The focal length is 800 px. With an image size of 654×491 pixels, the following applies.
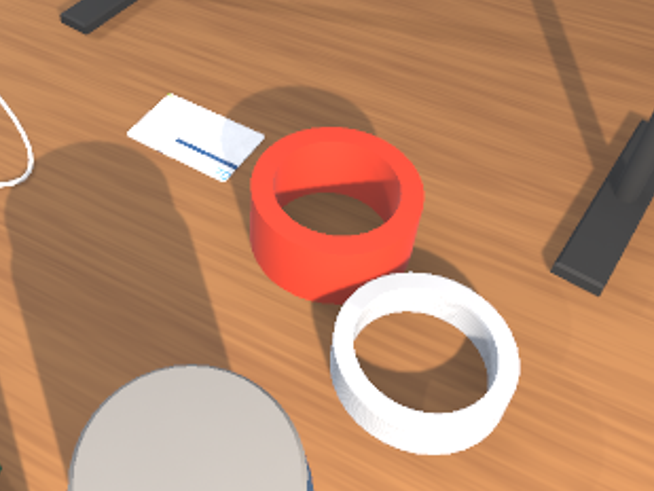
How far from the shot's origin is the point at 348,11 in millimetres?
668

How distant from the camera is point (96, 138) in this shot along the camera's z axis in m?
0.551

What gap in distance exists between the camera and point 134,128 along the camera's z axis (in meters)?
0.560

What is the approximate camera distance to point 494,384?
433 mm

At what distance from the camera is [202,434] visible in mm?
280

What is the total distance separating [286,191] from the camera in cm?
51.7

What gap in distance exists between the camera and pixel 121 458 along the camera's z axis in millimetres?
272
